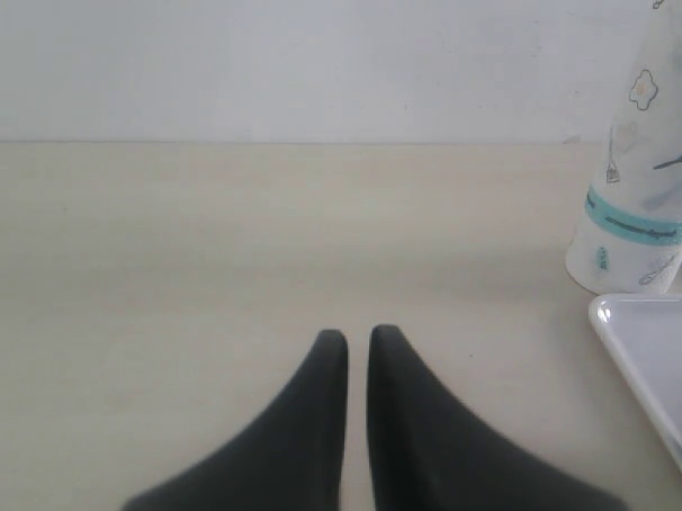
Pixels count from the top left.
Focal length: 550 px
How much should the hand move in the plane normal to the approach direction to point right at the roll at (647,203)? Move the gripper 19.8 centimeters right and 3.6 centimeters down.
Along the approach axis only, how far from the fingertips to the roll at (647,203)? 27.0 centimeters along the approach axis.
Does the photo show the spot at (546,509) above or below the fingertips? The spot at (546,509) appears below the fingertips in the photo.
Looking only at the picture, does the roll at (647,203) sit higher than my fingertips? Yes.
